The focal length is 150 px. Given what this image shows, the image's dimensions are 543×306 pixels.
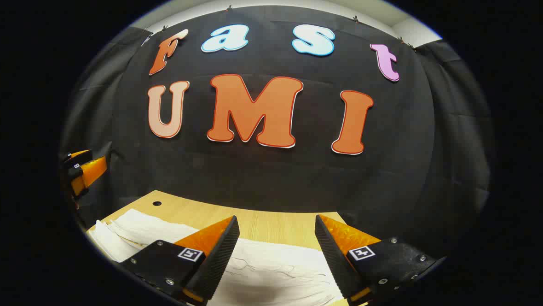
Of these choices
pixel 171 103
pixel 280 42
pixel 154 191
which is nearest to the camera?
pixel 280 42

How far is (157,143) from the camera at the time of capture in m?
0.58

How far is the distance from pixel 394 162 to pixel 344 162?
12.31 inches

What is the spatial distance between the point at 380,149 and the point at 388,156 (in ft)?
0.26

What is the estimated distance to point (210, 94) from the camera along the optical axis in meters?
0.51

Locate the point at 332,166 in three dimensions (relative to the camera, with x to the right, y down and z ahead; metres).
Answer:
(0.256, 0.064, 0.579)

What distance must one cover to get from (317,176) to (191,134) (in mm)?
572

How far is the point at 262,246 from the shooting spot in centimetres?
42.9

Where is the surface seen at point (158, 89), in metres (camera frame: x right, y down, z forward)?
(-0.558, -0.356, 0.503)

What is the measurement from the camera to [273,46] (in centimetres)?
44.7

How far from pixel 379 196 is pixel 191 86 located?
1.09 m

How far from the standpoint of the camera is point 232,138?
1.825 feet

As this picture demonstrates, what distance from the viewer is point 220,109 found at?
521 mm

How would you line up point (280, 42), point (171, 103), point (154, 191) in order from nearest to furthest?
point (280, 42) < point (171, 103) < point (154, 191)

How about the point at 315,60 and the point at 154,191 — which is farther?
the point at 154,191

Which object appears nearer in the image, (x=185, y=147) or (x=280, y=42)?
(x=280, y=42)

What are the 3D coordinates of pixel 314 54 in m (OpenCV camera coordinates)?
(0.168, -0.448, 0.453)

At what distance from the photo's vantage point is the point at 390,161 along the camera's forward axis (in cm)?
56.0

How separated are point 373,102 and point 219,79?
0.65 m

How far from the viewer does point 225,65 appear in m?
0.47

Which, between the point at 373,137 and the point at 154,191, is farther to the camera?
the point at 154,191

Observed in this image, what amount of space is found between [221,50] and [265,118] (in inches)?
15.86

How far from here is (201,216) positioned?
586mm
